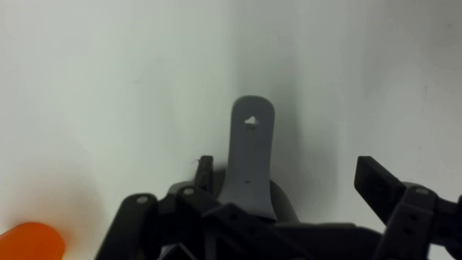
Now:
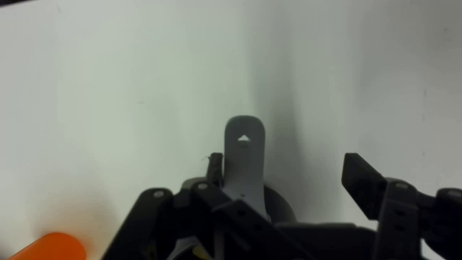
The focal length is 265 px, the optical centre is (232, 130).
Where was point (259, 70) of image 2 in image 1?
[267, 55]
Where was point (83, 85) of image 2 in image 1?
[74, 59]
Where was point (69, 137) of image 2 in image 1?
[54, 117]
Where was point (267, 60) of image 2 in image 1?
[276, 45]
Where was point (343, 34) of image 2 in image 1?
[355, 23]
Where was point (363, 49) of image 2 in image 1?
[373, 41]
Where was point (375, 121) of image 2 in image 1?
[378, 116]
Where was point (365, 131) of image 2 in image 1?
[367, 125]
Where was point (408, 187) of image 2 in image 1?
on the gripper
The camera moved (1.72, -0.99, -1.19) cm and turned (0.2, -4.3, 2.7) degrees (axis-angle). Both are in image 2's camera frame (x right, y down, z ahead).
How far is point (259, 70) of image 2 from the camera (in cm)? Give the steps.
Same point in image 1: (267, 55)
Lens distortion: small
Without the rotation = (267, 55) rotated by (-0.2, 4.3, -2.7) degrees = (284, 53)
Parallax in x = 284 − 259 = 25 px
Pixels from centre = 284 − 232 = 52 px
Depth = (focal length × move right − pixels from centre × move ahead) ÷ parallax = (265 × 1.72 − 52 × (-1.19)) ÷ 25 = (455.8 − (-61.88)) ÷ 25 = 517.68 ÷ 25 = 20.7 cm
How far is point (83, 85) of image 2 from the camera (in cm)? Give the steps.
Same point in image 1: (74, 59)
Lens distortion: small
Without the rotation = (74, 59) rotated by (-0.2, 4.3, -2.7) degrees = (97, 70)
Parallax in y = 70 − 85 = -15 px
Pixels from centre = 70 − 130 = -60 px
Depth = (focal length × move down − pixels from centre × move ahead) ÷ parallax = (265 × (-0.99) − (-60) × (-1.19)) ÷ (-15) = (-262.35 − 71.4) ÷ (-15) = -333.75 ÷ (-15) = 22.2 cm
